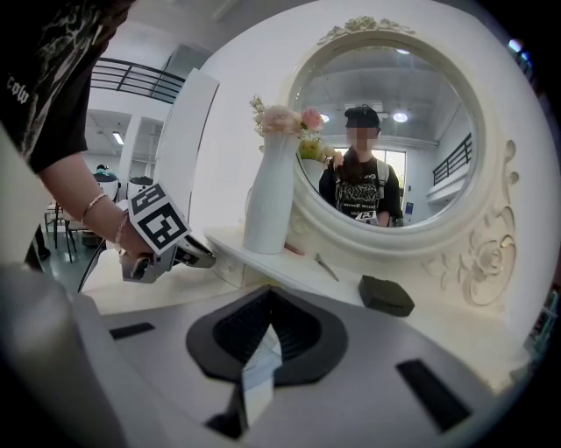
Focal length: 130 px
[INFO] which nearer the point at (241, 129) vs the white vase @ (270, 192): The white vase @ (270, 192)
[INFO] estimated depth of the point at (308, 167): 33.4 centimeters
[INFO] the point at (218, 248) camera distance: 26.2 centimeters
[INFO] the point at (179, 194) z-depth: 78.0 centimeters
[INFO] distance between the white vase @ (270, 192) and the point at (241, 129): 46.3 centimeters
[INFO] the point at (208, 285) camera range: 24.3 centimeters
